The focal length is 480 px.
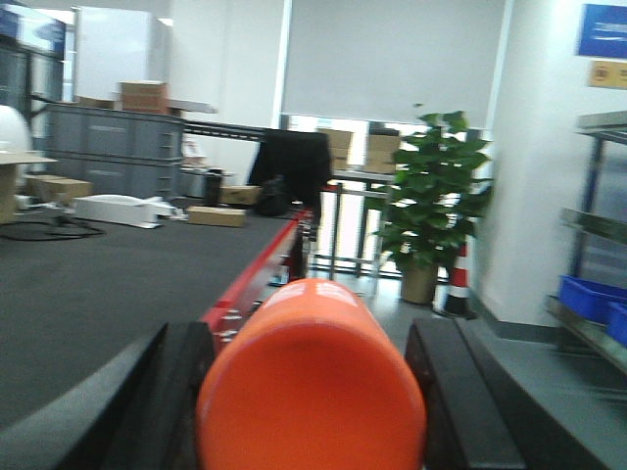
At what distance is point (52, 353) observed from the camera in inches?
27.04

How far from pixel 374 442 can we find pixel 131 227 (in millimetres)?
1851

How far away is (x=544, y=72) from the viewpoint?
10.486 ft

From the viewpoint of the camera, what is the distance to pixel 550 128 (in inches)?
127.08

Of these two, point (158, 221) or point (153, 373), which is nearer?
point (153, 373)

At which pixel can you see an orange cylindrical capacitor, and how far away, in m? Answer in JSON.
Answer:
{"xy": [314, 391], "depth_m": 0.092}

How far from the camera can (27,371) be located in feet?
2.06

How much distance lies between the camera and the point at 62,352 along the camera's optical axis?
0.70 meters

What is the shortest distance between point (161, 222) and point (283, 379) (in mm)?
1952

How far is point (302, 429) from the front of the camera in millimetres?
90

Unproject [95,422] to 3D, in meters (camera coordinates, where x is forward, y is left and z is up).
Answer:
(0.076, 0.032, -0.032)

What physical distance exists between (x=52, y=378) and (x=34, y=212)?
117.5 centimetres

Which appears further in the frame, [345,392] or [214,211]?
[214,211]

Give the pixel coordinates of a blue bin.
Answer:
[587,298]

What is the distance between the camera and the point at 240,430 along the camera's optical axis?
9.1 centimetres

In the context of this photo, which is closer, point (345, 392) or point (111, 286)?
point (345, 392)

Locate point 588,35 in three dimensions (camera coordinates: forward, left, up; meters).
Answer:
(3.347, -1.958, 1.219)

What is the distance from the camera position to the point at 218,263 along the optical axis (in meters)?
1.30

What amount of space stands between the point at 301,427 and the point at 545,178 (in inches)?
140.70
